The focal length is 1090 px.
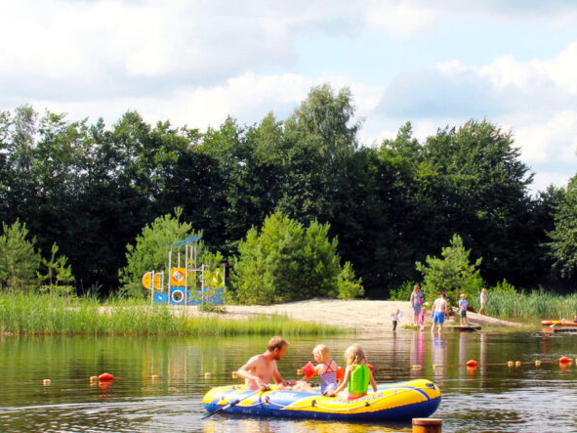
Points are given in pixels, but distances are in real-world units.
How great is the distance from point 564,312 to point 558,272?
83.7 feet

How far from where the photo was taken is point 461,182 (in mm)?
75431

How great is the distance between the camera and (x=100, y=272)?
65753 millimetres

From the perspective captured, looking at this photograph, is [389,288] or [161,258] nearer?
[161,258]

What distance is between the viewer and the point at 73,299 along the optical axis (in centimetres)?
3575

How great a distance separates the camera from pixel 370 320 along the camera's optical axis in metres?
42.3

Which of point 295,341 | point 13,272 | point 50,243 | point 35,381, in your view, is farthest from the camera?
point 50,243

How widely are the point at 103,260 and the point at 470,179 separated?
85.6 ft

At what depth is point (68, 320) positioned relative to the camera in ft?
109

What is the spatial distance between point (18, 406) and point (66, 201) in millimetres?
48799

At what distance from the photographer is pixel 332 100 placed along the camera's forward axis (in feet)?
225

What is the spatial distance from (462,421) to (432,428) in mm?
3256

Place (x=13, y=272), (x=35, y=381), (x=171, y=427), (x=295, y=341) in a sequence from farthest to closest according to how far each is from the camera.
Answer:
(x=13, y=272) → (x=295, y=341) → (x=35, y=381) → (x=171, y=427)

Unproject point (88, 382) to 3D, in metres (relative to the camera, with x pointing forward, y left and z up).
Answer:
(20.71, 3.74, -3.11)

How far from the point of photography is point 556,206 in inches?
3014

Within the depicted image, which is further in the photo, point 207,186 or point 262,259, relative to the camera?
point 207,186

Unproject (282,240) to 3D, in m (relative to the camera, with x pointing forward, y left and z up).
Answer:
(49.13, 0.25, -1.10)

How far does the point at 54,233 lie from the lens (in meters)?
64.5

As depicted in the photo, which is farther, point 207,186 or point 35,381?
point 207,186

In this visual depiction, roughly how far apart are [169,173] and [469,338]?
37.0 meters

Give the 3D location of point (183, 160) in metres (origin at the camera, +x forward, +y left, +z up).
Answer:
(70.01, 6.71, 3.55)

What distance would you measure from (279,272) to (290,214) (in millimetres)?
17800

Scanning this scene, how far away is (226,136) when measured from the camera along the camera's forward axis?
7116cm
